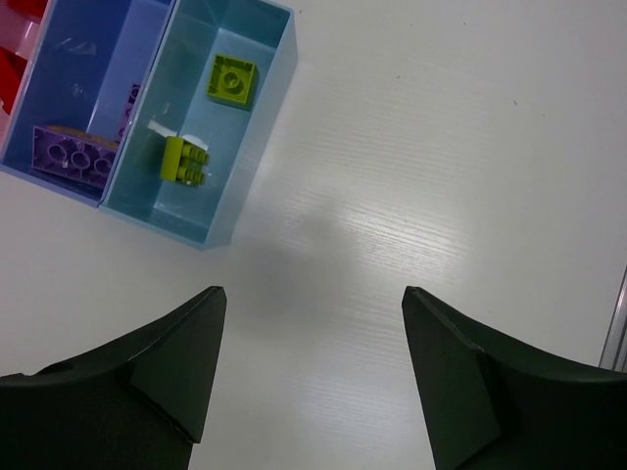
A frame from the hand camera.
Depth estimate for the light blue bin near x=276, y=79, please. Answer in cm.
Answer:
27.3
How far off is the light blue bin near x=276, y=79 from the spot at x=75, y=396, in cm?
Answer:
25.6
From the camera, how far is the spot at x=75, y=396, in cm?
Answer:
5.7
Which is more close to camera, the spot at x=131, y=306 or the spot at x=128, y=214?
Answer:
spot at x=128, y=214
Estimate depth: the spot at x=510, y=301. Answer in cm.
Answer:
32.4
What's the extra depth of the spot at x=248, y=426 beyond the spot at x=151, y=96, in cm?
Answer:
7.4
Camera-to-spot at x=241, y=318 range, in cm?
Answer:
32.5
